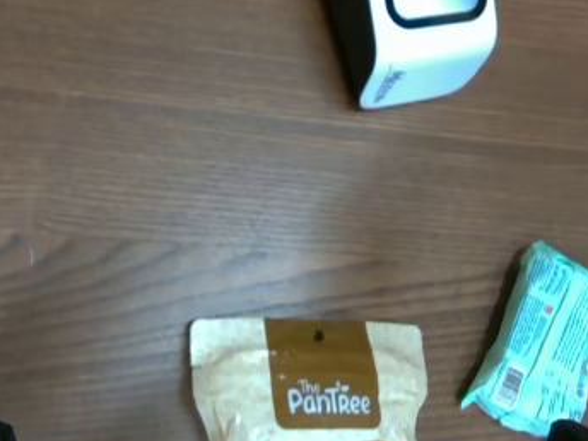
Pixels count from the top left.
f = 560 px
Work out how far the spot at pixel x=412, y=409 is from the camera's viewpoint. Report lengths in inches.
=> 13.5
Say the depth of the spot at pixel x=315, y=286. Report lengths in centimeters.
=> 35.8
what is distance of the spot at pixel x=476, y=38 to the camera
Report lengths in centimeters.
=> 35.5
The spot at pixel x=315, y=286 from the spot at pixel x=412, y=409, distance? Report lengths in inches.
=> 3.8
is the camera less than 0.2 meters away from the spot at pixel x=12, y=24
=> no
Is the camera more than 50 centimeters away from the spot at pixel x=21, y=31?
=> no
